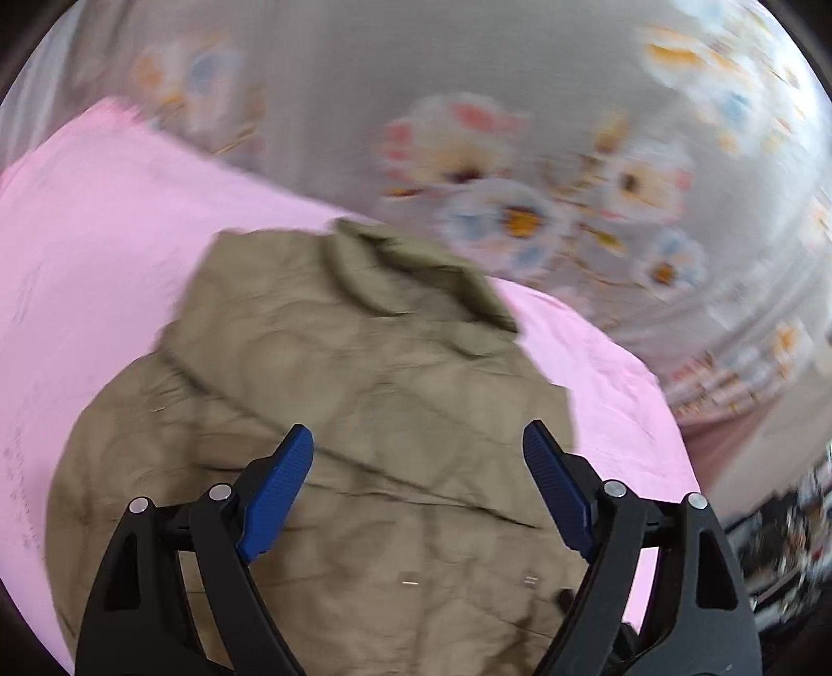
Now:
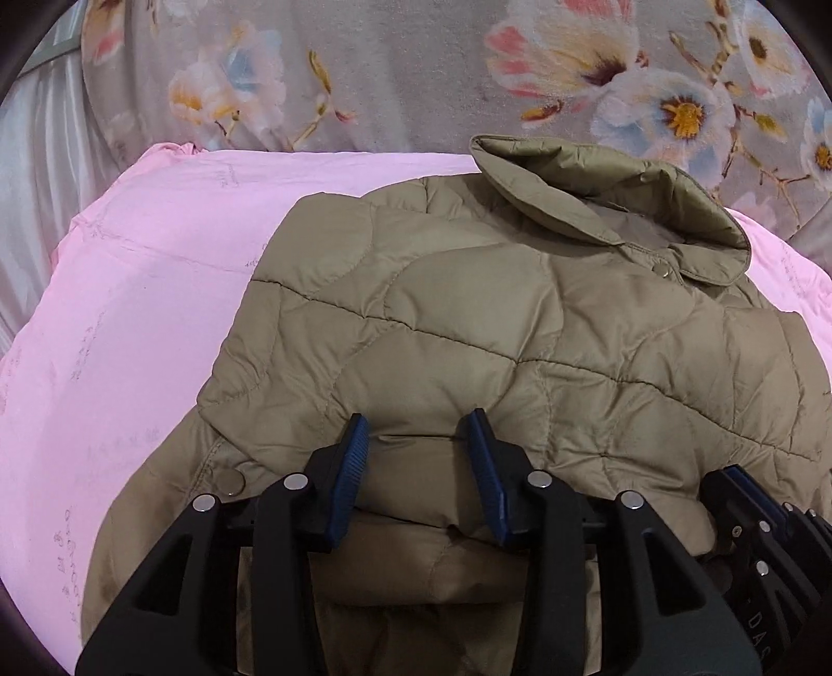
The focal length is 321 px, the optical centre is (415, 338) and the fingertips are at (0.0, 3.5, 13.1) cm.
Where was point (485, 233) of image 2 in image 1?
[323, 289]
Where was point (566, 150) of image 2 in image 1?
[394, 241]
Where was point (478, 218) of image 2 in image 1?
[321, 274]
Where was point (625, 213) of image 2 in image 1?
[431, 288]
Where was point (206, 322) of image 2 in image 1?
[132, 307]
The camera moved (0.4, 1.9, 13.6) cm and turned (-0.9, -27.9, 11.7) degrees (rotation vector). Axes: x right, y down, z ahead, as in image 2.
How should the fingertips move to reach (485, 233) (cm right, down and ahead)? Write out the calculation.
Match in image 1: (323, 289)
Lens distortion: too large to triangulate
Depth: about 19.4 cm
Right of the camera: about 4.5 cm
Down from the camera: about -6.7 cm
Offset = (right, down, depth) - fingertips = (4.5, -6.7, 19.4) - (0.0, 3.5, 13.1) = (4.5, -10.2, 6.3) cm
Between the fingers? no
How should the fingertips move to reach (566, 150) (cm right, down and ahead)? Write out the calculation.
Match in image 1: (394, 241)
Lens distortion: too large to triangulate
Depth: about 20.8 cm
Right of the camera: about 12.3 cm
Down from the camera: about -15.4 cm
Offset = (right, down, depth) - fingertips = (12.3, -15.4, 20.8) - (0.0, 3.5, 13.1) = (12.3, -18.9, 7.7) cm
Between the fingers? no
